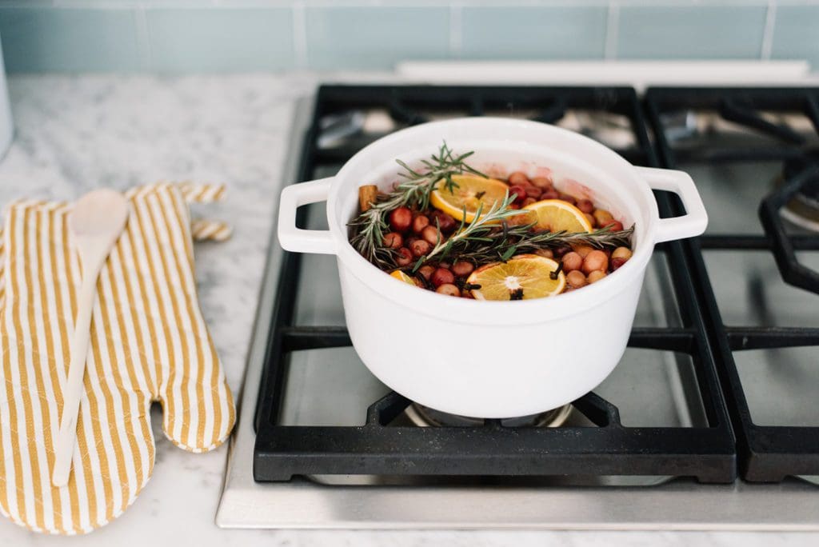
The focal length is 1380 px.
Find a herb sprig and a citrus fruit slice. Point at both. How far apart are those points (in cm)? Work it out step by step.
Herb sprig: at (471, 233), depth ≈ 103.2 cm
Citrus fruit slice: at (517, 279), depth ≈ 99.4 cm
Difference in the image plane ≈ 4.7 cm
Depth difference = 103.2 − 99.4 = 3.8 cm
Total distance = √(difference in the image plane² + depth difference²) = √(4.7² + 3.8²) = 6.0 cm
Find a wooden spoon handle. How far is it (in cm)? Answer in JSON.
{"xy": [74, 382], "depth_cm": 101.8}
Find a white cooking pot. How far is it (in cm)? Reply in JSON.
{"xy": [491, 331], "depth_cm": 91.1}
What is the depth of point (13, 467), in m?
0.962
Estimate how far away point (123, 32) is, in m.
1.431
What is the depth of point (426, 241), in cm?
104.2
